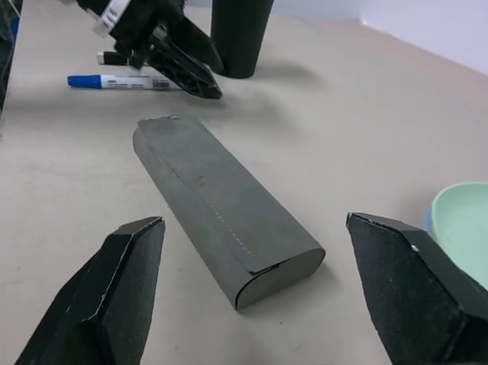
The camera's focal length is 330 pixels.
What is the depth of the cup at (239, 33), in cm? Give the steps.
Real span ≈ 5.8 cm
Edge pixels: (211, 32), (263, 35)
Span in pixels = √((263 − 211)² + (35 − 32)²) = 52 px
Depth = focal length × real span ÷ span in pixels = 330 × 5.8 ÷ 52 = 36.8 cm
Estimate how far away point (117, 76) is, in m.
0.318
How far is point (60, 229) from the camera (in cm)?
18.6
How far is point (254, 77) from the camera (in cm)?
40.7
